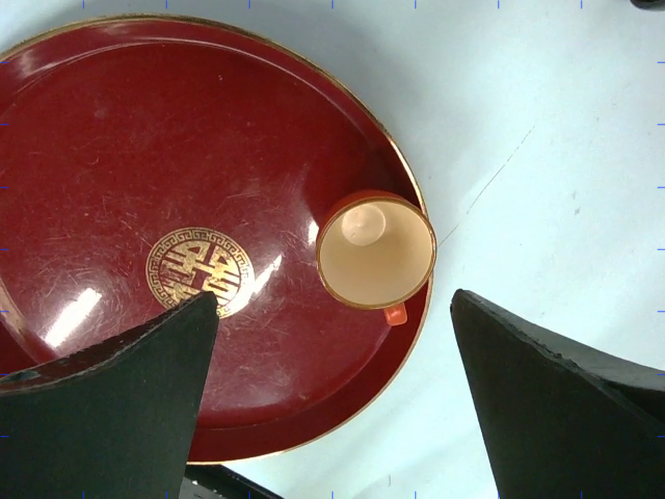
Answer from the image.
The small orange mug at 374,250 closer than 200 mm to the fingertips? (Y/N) Y
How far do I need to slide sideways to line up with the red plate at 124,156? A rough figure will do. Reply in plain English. Compared with the fingertips, the red plate at 124,156 sits off to the side by 119 mm left.
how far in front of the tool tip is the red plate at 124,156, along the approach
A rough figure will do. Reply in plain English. Along the gripper's pointing direction, the red plate at 124,156 lies ahead of the fingertips by 108 mm.
